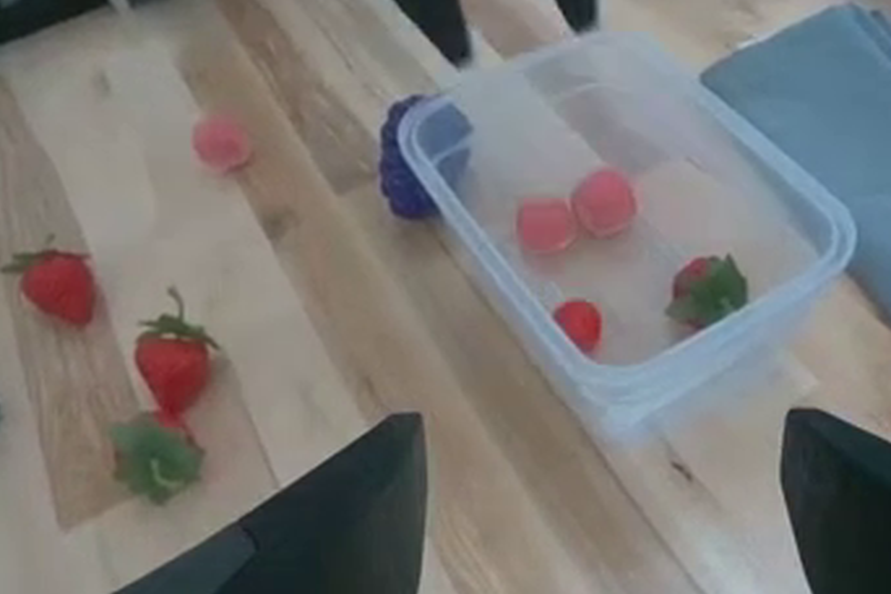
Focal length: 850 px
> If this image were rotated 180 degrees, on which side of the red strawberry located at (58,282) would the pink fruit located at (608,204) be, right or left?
left
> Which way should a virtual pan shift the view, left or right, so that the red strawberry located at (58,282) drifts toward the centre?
left
